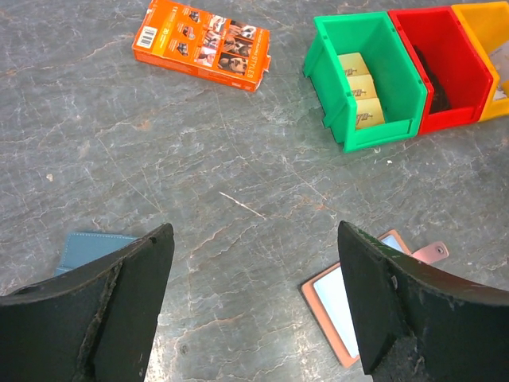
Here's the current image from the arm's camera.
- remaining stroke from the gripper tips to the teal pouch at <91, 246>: 0.092 m.
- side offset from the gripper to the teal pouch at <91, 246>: 0.180 m to the left.
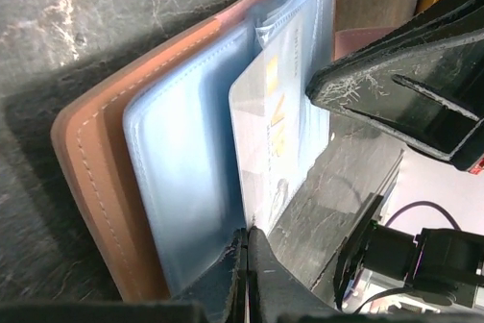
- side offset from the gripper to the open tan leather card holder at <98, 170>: 0.030 m to the left.
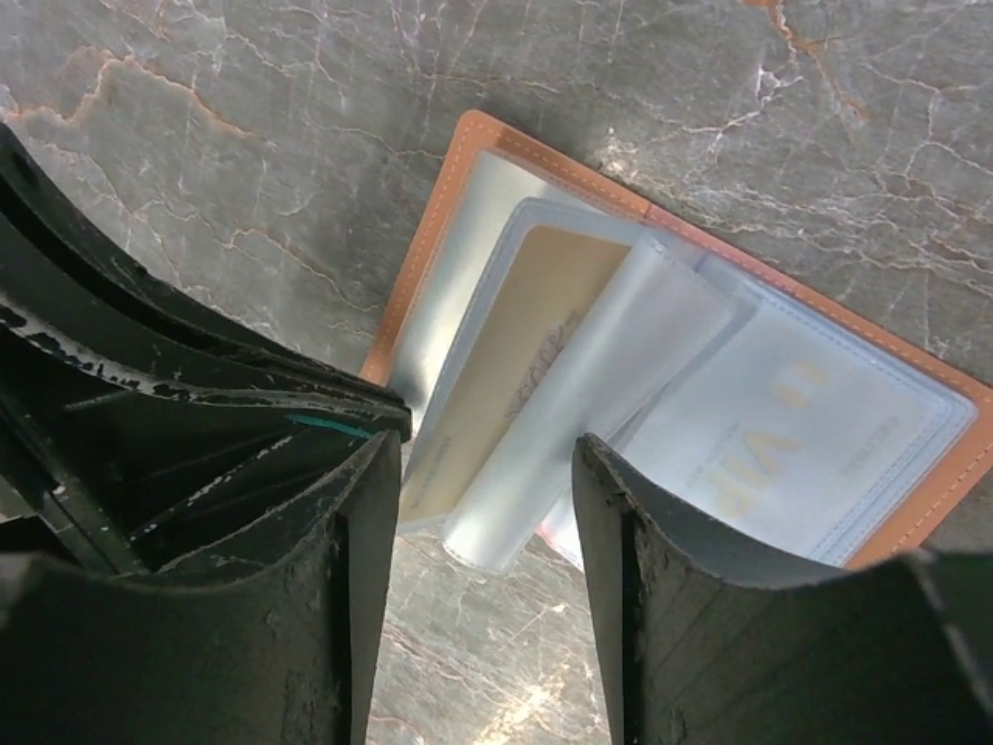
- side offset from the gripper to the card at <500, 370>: 0.004 m to the right.
